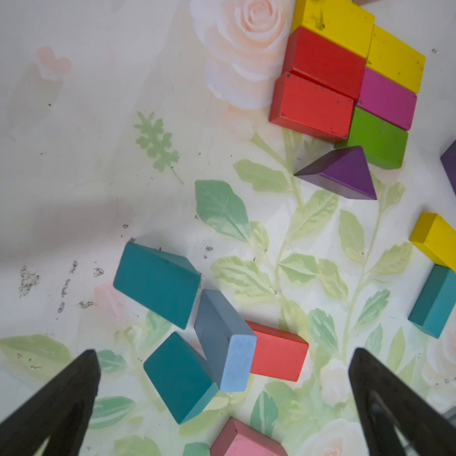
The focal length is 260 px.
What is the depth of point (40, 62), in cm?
14.0
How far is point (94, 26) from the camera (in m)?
0.147
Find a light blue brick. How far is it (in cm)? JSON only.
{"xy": [226, 336], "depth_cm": 13.4}
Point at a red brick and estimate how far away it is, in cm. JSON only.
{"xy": [323, 62], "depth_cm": 18.3}
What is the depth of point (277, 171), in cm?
19.4
